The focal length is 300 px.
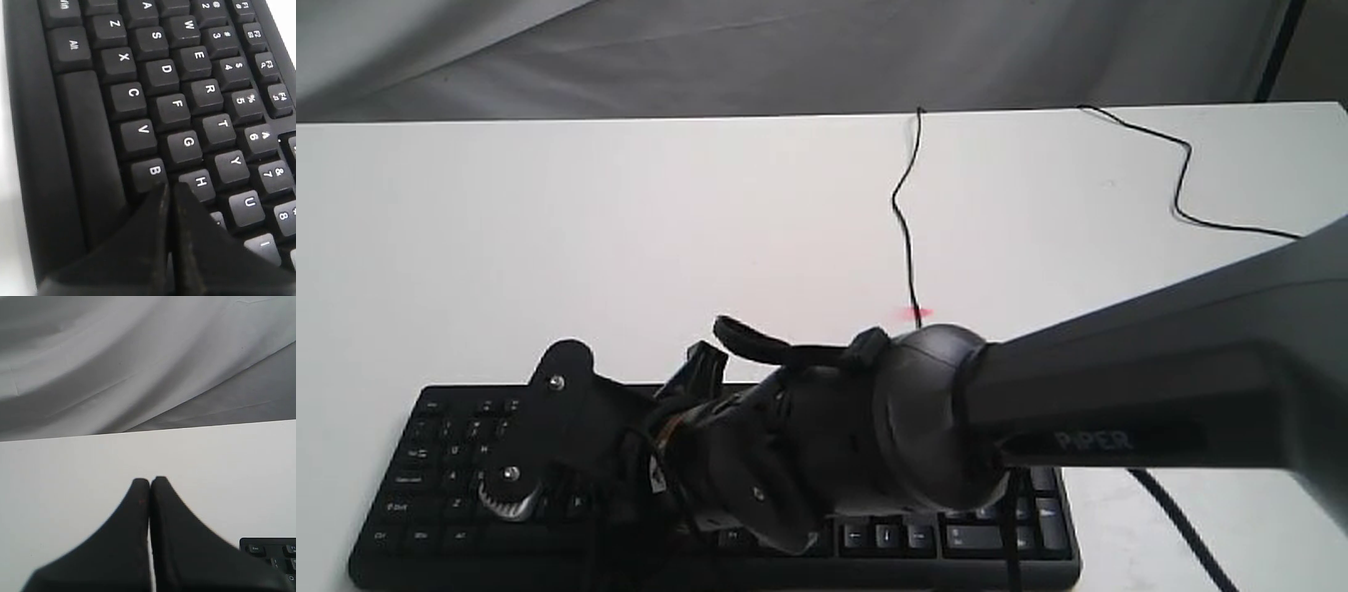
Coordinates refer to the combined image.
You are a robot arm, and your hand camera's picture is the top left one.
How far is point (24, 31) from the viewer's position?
0.146 meters

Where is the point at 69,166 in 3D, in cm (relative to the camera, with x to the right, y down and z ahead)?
(-3.3, 0.8, 13.2)

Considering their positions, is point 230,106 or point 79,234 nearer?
point 79,234

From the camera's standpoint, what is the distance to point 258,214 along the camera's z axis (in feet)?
0.438

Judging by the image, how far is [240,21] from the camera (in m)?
0.165

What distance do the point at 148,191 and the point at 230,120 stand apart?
53 mm

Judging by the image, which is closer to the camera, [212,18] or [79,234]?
[79,234]

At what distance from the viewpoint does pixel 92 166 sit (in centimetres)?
12.9

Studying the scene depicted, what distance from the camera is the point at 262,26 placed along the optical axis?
0.168m

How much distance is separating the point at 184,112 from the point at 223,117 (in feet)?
0.065

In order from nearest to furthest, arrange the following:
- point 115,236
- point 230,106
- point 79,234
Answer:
point 115,236
point 79,234
point 230,106

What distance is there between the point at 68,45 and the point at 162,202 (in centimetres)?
9.0

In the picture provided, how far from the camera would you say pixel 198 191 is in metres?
0.133

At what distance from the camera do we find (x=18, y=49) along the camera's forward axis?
0.475 feet

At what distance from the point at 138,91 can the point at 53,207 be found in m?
0.062

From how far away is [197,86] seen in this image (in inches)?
5.79

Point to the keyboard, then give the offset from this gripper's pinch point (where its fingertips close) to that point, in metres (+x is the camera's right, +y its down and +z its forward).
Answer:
(180, 107), offset (0.006, -0.048, 0.021)

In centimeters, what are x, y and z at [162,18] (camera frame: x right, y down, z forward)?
(0.7, -6.9, 15.8)
